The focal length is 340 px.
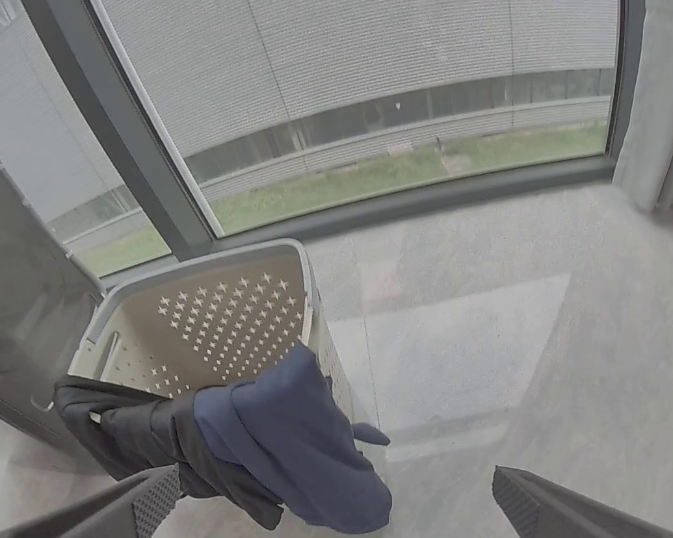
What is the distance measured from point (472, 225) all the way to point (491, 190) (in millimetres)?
160

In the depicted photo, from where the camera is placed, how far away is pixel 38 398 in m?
0.482

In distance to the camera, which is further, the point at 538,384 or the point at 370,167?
the point at 370,167

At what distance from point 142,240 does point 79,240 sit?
26.8 cm

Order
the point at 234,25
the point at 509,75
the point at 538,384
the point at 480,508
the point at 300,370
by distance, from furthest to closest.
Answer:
the point at 509,75 > the point at 234,25 > the point at 538,384 > the point at 480,508 > the point at 300,370

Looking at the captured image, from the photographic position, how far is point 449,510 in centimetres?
45.2

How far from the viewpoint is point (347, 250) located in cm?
101.2

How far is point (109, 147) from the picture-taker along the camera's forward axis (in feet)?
2.444

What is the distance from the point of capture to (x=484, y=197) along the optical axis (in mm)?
1019

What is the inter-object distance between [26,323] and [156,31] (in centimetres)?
75.6

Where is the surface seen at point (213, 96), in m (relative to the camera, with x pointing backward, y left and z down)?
(-0.844, 0.330, -0.477)

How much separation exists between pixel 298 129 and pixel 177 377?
72.5 cm

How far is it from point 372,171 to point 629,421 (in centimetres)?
91.7

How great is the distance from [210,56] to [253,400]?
0.864 meters

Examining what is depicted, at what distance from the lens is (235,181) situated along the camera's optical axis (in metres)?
1.018

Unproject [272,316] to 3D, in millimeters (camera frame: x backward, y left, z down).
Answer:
(-581, 111, 82)

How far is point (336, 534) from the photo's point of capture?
0.464 metres

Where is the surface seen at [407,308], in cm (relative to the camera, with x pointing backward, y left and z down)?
(-79.3, -16.9, 9.2)

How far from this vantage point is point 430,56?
81.6 cm

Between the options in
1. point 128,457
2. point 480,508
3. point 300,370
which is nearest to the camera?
point 300,370

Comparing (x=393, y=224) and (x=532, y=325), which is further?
(x=393, y=224)

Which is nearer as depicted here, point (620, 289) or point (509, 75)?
point (620, 289)

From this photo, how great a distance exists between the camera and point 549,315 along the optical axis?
67.3 cm
